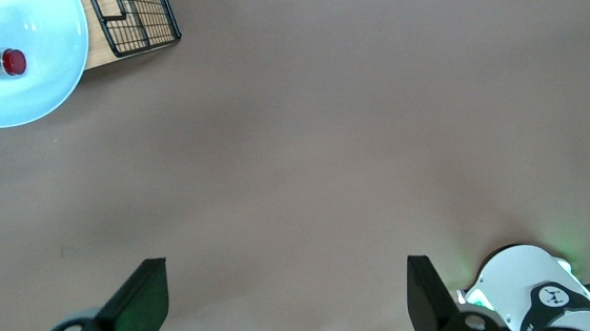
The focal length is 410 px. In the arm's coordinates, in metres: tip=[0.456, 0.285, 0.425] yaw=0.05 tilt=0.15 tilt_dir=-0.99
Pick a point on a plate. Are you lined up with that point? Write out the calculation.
Plate: pixel (22, 19)
Going straight down, the gripper lands at: (280, 84)
Offset right in the picture ≈ -0.236 m
Offset up in the picture ≈ 0.098 m
Picture right, in the arm's axes = (cos(yaw), sin(yaw)) = (cos(0.05), sin(0.05)) = (0.999, 0.050)
Picture up, in the arm's axes = (-sin(yaw), cos(yaw)) = (-0.050, 0.999)
Move = offset right * picture right + offset up * picture up = -0.236 * (0.999, 0.050) + 0.098 * (-0.050, 0.999) = (-0.241, 0.086) m
Goal = tip + move = (0.456, 0.285) + (-0.241, 0.086) = (0.215, 0.371) m
Length of the move = sqrt((-0.241)^2 + 0.086^2) = 0.256 m
Lined up (within 0.02 m)? 0.256 >= 0.02, so no
